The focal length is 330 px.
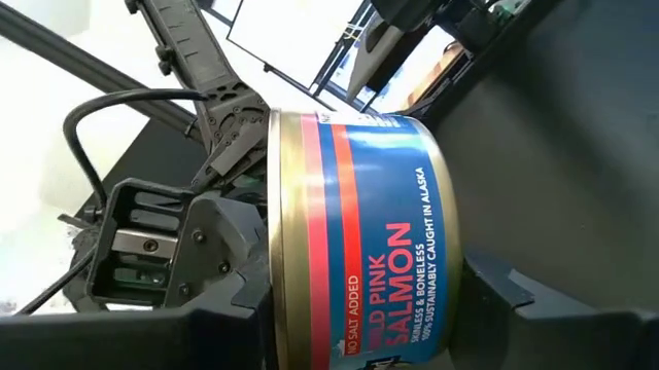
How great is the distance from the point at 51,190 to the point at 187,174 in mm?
628

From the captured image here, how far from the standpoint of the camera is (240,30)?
175.1cm

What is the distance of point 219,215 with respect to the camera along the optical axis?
0.157 metres

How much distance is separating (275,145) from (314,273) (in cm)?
3.2

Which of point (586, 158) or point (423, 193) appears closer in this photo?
point (423, 193)

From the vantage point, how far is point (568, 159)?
24.1cm

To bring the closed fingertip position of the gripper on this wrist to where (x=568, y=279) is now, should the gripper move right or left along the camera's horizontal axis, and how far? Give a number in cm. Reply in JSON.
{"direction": "right", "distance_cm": 13.0}

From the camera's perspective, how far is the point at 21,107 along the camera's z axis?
1414 millimetres

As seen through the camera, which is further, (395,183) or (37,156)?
(37,156)

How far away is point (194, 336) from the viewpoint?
0.118ft

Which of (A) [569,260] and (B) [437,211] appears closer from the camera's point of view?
(B) [437,211]

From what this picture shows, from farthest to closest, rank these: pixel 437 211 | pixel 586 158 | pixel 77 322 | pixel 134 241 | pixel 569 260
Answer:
pixel 586 158 > pixel 569 260 > pixel 134 241 > pixel 437 211 > pixel 77 322

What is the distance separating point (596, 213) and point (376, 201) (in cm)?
19.7

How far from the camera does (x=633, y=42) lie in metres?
0.243

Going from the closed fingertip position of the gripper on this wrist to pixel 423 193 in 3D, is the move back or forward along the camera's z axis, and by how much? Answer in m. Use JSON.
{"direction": "back", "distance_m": 0.028}

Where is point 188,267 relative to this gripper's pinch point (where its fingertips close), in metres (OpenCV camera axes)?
(-0.079, 0.020, 0.049)

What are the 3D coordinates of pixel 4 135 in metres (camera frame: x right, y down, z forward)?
(-1.363, -0.211, 1.372)

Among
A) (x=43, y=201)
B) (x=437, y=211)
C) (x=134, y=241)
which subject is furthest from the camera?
(x=43, y=201)

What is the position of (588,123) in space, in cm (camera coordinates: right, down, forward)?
(18.6, -4.6, 24.2)

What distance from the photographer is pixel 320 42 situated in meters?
1.698

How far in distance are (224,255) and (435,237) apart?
112mm

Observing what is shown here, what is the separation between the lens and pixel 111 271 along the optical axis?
160 millimetres

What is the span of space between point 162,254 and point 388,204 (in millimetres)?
131

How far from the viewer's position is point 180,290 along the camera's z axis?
15.8 cm

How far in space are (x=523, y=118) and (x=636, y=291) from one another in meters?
0.187

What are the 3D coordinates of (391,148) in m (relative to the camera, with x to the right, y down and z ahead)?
(0.015, -0.010, 0.087)

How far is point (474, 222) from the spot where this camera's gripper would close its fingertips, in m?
0.222
